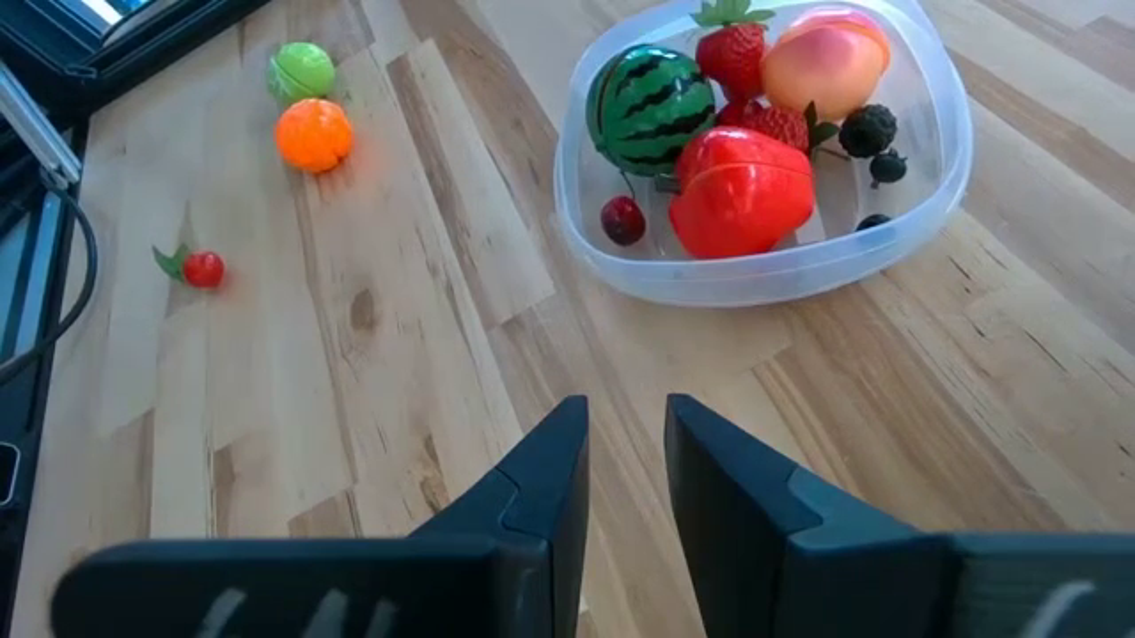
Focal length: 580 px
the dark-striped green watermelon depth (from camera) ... 276 mm
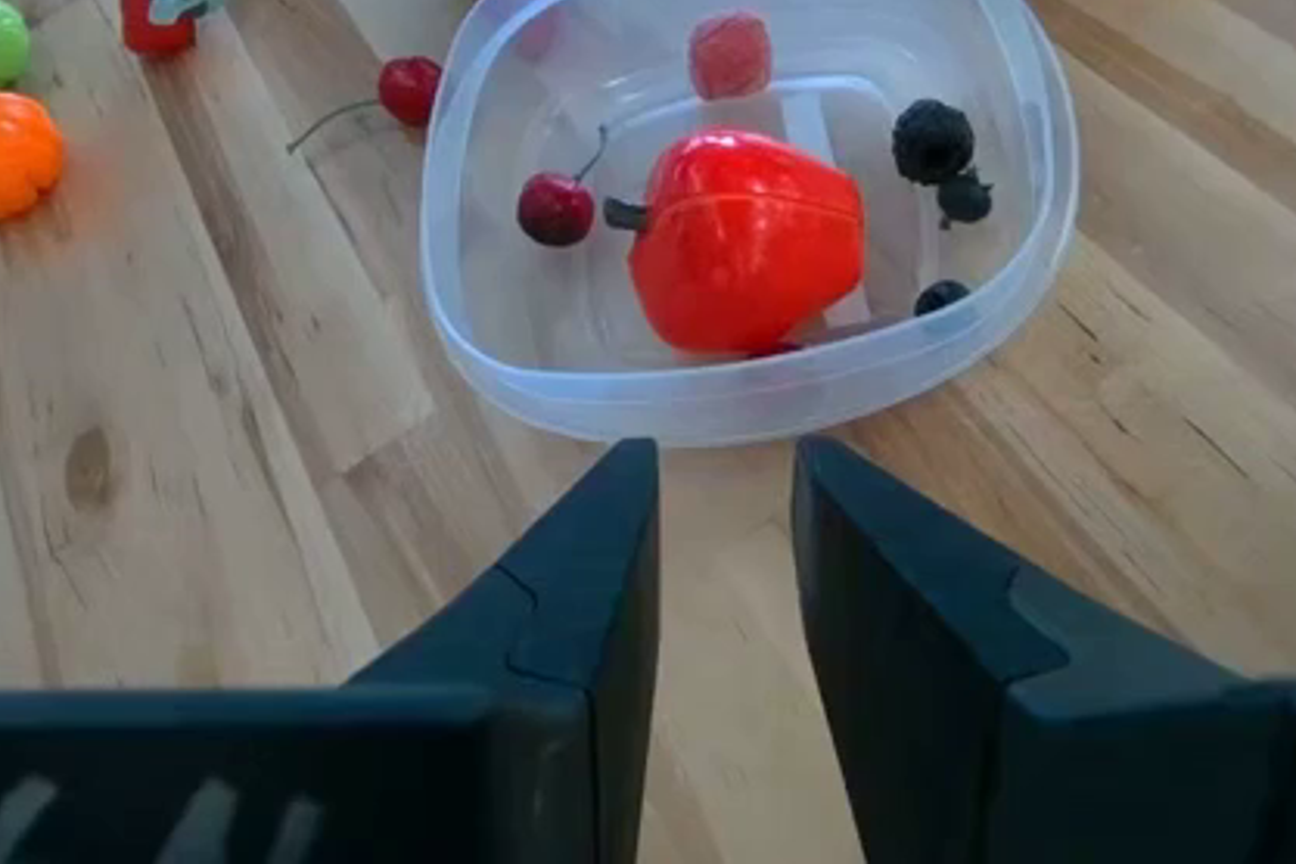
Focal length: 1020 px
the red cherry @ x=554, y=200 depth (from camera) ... 318 mm
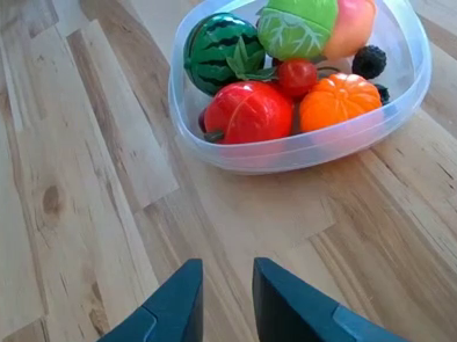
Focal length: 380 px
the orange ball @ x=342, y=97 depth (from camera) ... 255 mm
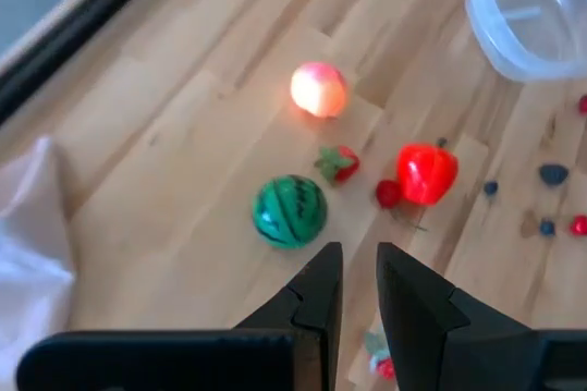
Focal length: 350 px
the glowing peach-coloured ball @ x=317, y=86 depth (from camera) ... 319 mm
